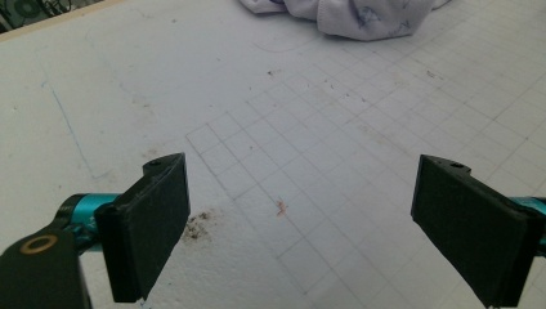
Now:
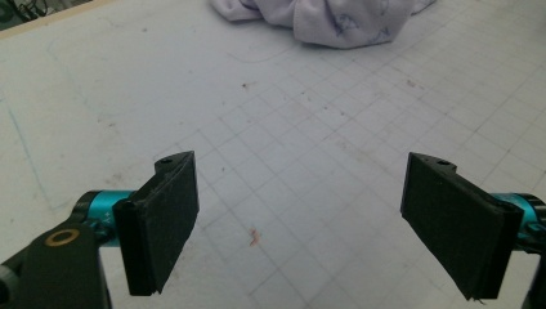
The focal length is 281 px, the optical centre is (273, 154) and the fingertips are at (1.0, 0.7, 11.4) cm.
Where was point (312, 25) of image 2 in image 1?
[335, 17]
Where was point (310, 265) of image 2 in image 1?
[334, 235]
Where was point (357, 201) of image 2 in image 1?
[378, 179]
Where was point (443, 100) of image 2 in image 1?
[462, 90]
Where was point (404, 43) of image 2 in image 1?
[425, 36]
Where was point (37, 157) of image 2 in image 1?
[80, 133]
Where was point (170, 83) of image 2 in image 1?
[199, 69]
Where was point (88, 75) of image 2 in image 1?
[122, 61]
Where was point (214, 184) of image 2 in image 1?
[242, 161]
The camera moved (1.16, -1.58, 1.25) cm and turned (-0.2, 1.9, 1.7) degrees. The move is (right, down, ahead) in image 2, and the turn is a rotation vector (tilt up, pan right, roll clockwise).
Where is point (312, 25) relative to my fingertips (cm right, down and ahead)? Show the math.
Same point in image 1: (335, 17)
Lens distortion: small
Without the rotation = (335, 17) rotated by (0.2, -1.9, -1.7) degrees = (321, 15)
Disparity in y = 15 - 25 = -10 px
Pixels from centre = 15 - 154 = -139 px
Depth = (focal length * move down - pixels from centre * move ahead) / disparity = (281 * (-1.58) - (-139) * 1.25) / (-10) = (-443.98 - (-173.75)) / (-10) = -270.23 / (-10) = 27.0 cm
Right of the camera: about 3.8 cm
Down from the camera: about -12.6 cm
Offset = (right, down, depth) - fingertips = (3.8, -12.6, 27.0) - (1.0, 0.7, 11.4) = (2.8, -13.3, 15.6) cm
Between the fingers? no
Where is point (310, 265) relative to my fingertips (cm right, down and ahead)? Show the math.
Same point in image 1: (334, 235)
Lens distortion: small
Without the rotation = (334, 235) rotated by (0.2, -1.9, -1.7) degrees = (327, 232)
Disparity in y = 232 - 265 = -33 px
Pixels from centre = 232 - 154 = 78 px
Depth = (focal length * move down - pixels from centre * move ahead) / disparity = (281 * (-1.58) - 78 * 1.25) / (-33) = (-443.98 - 97.5) / (-33) = -541.48 / (-33) = 16.4 cm
Right of the camera = (x - centre x) * depth / focal length = (310 - 273) * 16.4 / 281 = 2.2 cm
Down from the camera = (y - centre y) * depth / focal length = (265 - 154) * 16.4 / 281 = 6.5 cm
Offset = (right, down, depth) - fingertips = (2.2, 6.5, 16.4) - (1.0, 0.7, 11.4) = (1.2, 5.8, 5.0) cm
Between the fingers? no
